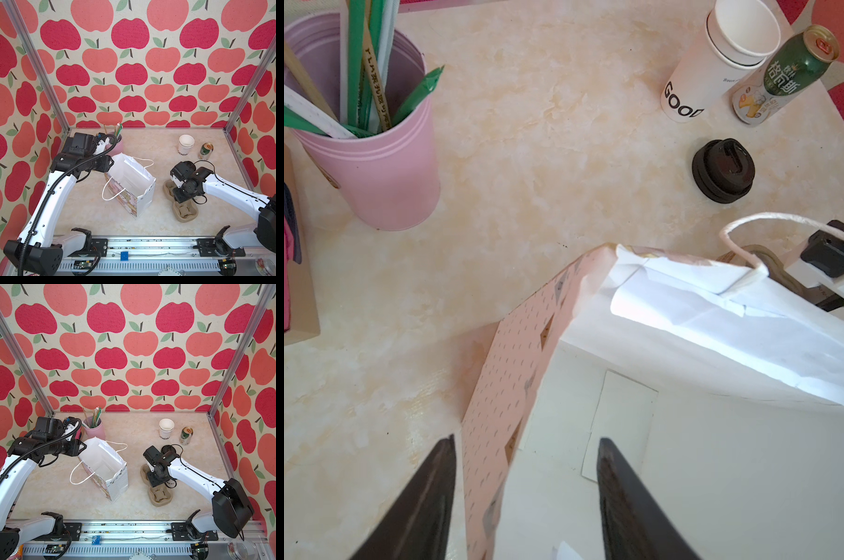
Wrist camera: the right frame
Question: Along the viewing direction, how far away is the loose black lid at pixel 724,169? Measure in millimeters. Return JSON.
Answer: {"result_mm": 440}

Question: Determine the physical width of the loose black lid at pixel 724,169. Measure in millimeters. Return JSON.
Answer: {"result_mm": 87}

